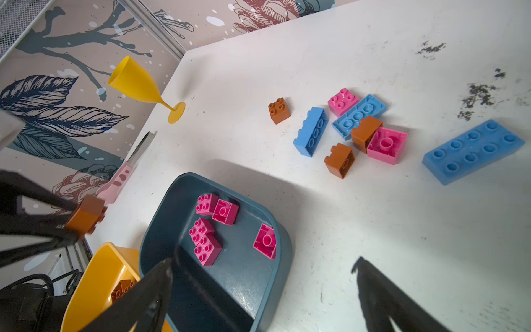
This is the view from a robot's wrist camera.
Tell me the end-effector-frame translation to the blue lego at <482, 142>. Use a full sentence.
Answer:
Move the gripper 21.0 cm to the right, 2.3 cm up and 10.4 cm forward.
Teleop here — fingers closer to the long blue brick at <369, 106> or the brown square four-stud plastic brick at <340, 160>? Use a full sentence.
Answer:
The brown square four-stud plastic brick is the closer one.
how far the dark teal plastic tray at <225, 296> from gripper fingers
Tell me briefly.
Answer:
approx 22.4 cm
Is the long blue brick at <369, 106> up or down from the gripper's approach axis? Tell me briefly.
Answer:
Move the gripper up.
